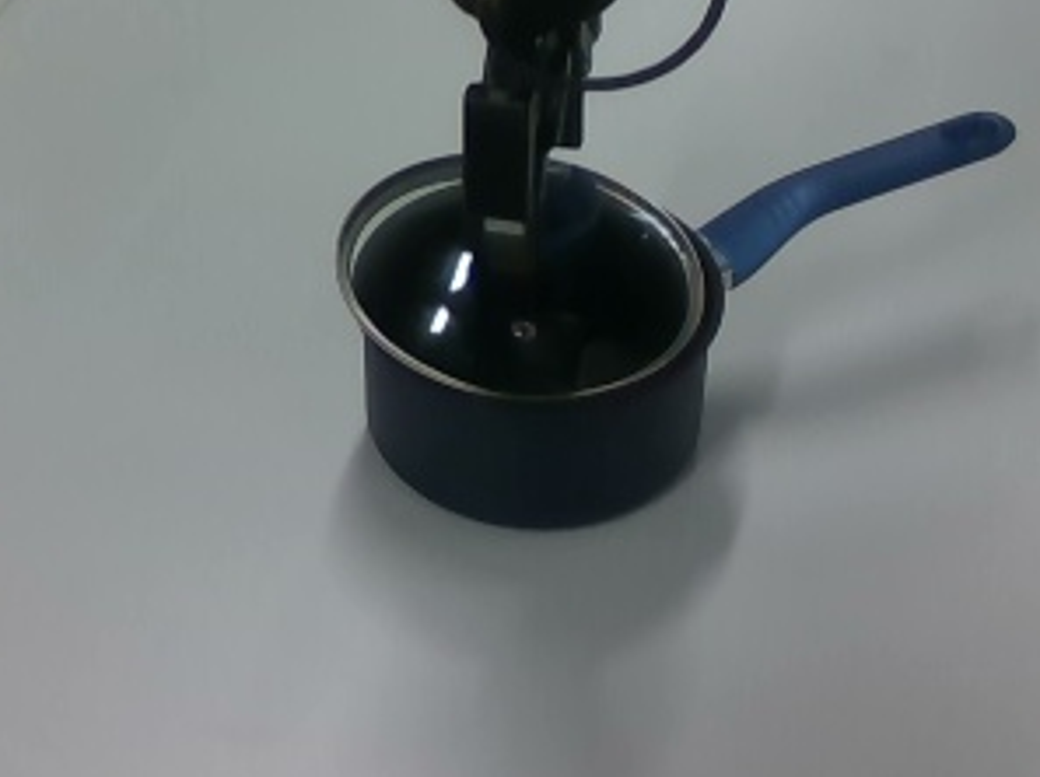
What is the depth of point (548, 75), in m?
0.876
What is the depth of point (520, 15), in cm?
84.7
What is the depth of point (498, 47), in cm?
86.0
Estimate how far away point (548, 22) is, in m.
0.848
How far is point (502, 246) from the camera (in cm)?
89.5
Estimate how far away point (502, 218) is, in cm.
86.4
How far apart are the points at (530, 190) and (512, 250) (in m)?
0.031
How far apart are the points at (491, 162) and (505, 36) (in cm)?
5.1
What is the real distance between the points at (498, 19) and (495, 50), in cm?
1.5
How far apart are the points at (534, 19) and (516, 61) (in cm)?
2.2
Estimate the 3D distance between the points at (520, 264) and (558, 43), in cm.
9.4
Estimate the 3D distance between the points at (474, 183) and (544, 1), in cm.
7.8
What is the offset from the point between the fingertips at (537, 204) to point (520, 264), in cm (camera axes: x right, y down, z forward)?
-1.5, 2.4, -5.1
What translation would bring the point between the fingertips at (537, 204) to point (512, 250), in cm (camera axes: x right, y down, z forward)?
-1.8, 1.8, -5.4
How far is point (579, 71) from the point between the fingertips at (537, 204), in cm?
6.2
